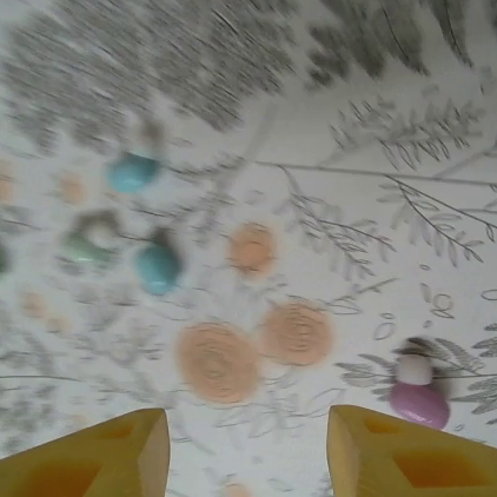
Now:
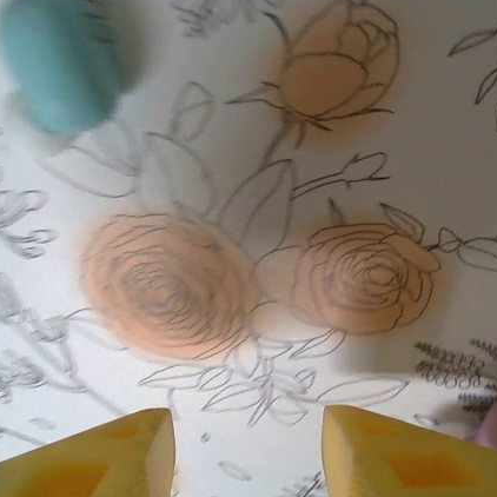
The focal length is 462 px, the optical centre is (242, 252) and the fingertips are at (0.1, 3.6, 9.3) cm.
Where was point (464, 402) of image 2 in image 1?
[376, 394]
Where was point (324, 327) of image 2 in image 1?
[290, 365]
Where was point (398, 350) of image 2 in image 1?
[329, 369]
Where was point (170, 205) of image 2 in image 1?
[206, 318]
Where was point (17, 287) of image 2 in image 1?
[150, 379]
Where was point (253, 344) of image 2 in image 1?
[262, 384]
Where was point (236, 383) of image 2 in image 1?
[262, 413]
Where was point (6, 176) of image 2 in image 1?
[142, 321]
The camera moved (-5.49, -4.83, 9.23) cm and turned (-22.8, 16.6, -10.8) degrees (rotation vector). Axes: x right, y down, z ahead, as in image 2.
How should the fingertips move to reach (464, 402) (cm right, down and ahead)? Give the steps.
Same point in image 1: (376, 394)
Lens distortion: small
Corrected for the turn = (376, 394) rotated by (22.8, -16.6, 10.8) degrees = (225, 213)
Disparity in x = 225 - 464 = -239 px
Pixels from centre = 225 - 242 = -17 px
Depth = (focal length * move right - pixels from centre * move ahead) / disparity = (462 * (-5.49) - (-17) * 9.23) / (-239) = (-2536.38 - (-156.91)) / (-239) = -2379.47 / (-239) = 10.0 cm
Right of the camera = (x - centre x) * depth / focal length = (464 - 242) * 10.0 / 462 = 4.8 cm
Down from the camera = (y - centre y) * depth / focal length = (402 - 252) * 10.0 / 462 = 3.2 cm
Offset = (right, down, depth) - fingertips = (4.8, 3.2, 10.0) - (0.1, 3.6, 9.3) = (4.7, -0.4, 0.7) cm
Would closing now pinch that exact spot? maybe
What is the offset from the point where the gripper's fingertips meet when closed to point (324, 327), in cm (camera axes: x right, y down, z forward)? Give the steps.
Same point in image 1: (290, 365)
Lens distortion: small
Corrected for the turn = (290, 365) rotated by (22.8, -16.6, 10.8) degrees = (150, 172)
Disparity in x = 150 - 324 = -174 px
Pixels from centre = 150 - 242 = -92 px
Depth = (focal length * move right - pixels from centre * move ahead) / disparity = (462 * (-5.49) - (-92) * 9.23) / (-174) = (-2536.38 - (-849.16)) / (-174) = -1687.22 / (-174) = 9.7 cm
Right of the camera = (x - centre x) * depth / focal length = (324 - 242) * 9.7 / 462 = 1.7 cm
Down from the camera = (y - centre y) * depth / focal length = (327 - 252) * 9.7 / 462 = 1.6 cm
Offset = (right, down, depth) - fingertips = (1.7, 1.6, 9.7) - (0.1, 3.6, 9.3) = (1.6, -2.0, 0.4) cm
Would closing now pinch that exact spot? maybe
